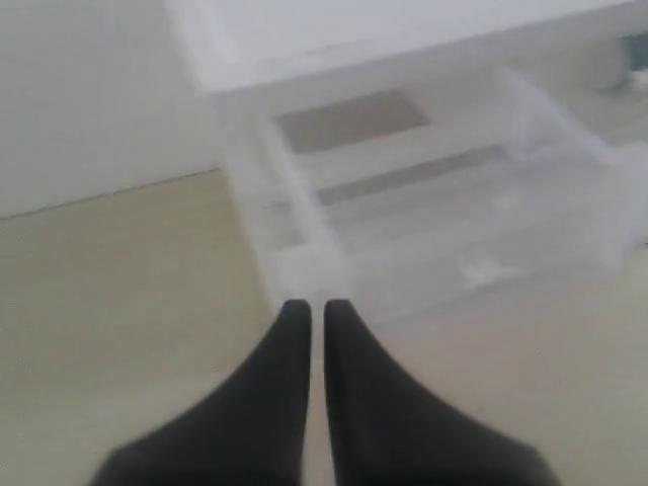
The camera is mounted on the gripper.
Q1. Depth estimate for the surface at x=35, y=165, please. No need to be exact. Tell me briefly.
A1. About 482 millimeters from the camera.

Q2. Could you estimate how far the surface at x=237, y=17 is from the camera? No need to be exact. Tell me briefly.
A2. I'd say 286 millimeters.

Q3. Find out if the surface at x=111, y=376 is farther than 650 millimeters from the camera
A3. no

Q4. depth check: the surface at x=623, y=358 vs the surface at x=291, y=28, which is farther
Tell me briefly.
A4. It's the surface at x=623, y=358.

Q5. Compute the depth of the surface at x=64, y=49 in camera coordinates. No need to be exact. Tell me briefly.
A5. The surface at x=64, y=49 sits about 420 millimeters away.

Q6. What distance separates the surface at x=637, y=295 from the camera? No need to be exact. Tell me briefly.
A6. I'd say 414 millimeters.

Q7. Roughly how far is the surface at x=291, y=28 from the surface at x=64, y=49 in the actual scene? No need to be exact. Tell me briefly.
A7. Best guess: 251 millimeters.

